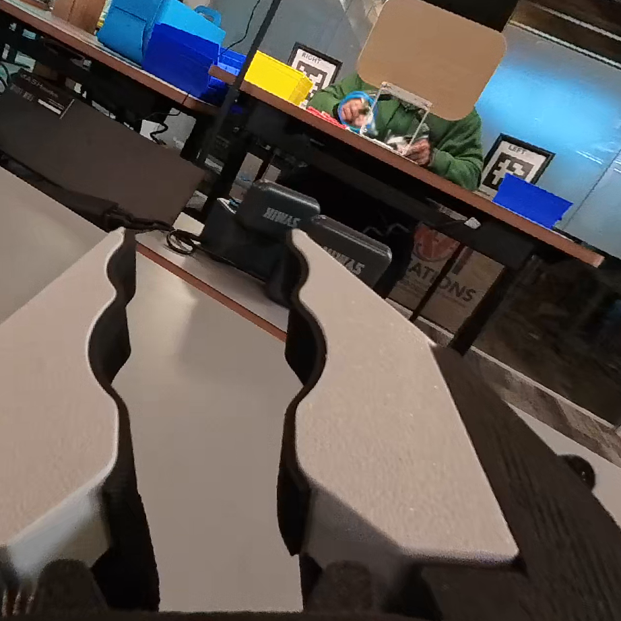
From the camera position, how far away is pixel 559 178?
3.64m

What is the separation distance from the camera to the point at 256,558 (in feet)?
0.71

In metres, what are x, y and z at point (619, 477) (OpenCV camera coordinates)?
(0.261, 0.143, 0.547)

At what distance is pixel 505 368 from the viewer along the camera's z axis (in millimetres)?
3971

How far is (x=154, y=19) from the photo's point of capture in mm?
1864

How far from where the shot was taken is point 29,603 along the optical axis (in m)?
0.06

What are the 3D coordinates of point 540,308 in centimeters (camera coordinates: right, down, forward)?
(143.6, -3.7, 389.2)

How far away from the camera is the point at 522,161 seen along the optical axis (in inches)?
96.30

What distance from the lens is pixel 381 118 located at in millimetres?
1681

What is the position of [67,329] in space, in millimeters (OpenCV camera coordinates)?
(-44, 3, 92)

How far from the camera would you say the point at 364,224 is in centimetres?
168.2

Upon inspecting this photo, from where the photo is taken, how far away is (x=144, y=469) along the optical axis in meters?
0.22
